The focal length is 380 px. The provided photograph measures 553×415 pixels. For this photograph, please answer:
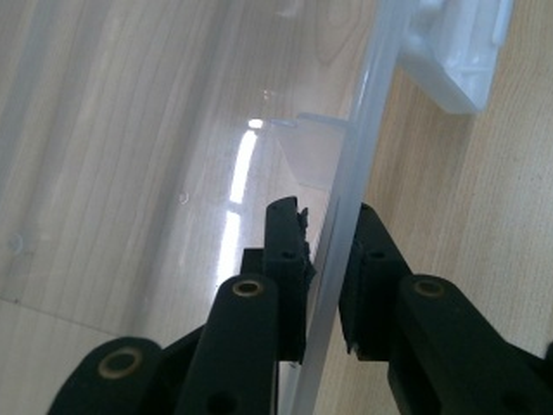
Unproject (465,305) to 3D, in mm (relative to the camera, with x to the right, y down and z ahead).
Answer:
(34, 17, 66)

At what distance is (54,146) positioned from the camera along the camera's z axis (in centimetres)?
19.4

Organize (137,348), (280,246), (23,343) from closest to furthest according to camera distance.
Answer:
(137,348) < (280,246) < (23,343)

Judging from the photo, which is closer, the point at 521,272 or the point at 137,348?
the point at 137,348

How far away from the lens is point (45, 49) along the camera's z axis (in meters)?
0.20

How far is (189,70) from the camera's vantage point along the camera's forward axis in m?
0.19

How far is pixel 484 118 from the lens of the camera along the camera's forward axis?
17.2 cm

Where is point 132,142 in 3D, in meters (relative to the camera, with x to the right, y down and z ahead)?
(-0.073, -0.033, 0.190)

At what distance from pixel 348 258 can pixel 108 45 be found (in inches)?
7.11

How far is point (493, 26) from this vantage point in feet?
0.39

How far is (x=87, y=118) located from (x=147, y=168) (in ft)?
0.14

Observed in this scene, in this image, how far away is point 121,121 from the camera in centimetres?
19.1

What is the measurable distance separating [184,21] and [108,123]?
0.07 metres

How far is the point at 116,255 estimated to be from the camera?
0.18 m

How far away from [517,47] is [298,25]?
0.10 meters

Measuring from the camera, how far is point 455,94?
115 mm

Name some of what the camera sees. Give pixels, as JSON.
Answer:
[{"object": "latch", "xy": [453, 52]}]

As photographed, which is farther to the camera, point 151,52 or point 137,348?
point 151,52
